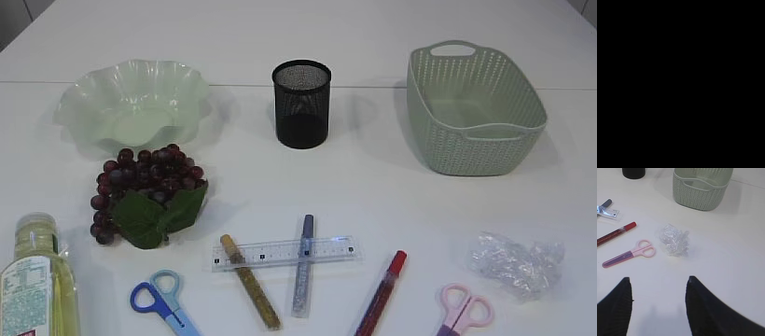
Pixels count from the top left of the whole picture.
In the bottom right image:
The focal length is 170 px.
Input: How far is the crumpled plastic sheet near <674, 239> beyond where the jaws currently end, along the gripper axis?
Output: 10.5 inches
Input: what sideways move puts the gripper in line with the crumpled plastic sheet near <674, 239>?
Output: Right 1.6 inches
